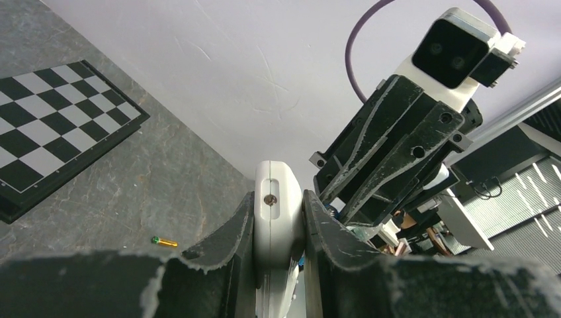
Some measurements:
Input: how far apart point x=71, y=61 and point x=371, y=166
(Unit: inches) Round it.
Output: 26
Input: how far apart point x=209, y=83 and point x=98, y=97
(Unit: inches) Round it.
Output: 11
Input: how far apart point x=458, y=173 and point x=79, y=142
(Unit: inches) Round it.
Output: 41
Input: Along the viewing direction, how far away is point x=79, y=142 in inches? Round it.
Output: 17
Input: Distance of point x=98, y=97 from the lens in inches? Round it.
Output: 21
Input: Which is the more faraway one, point x=71, y=61 or point x=458, y=173?
Output: point x=458, y=173
Input: Which has the lower depth value, point x=209, y=83 or point x=371, y=166?
Output: point x=371, y=166
Input: Point x=450, y=24 is how far from the camera in inches? Round it.
Output: 8
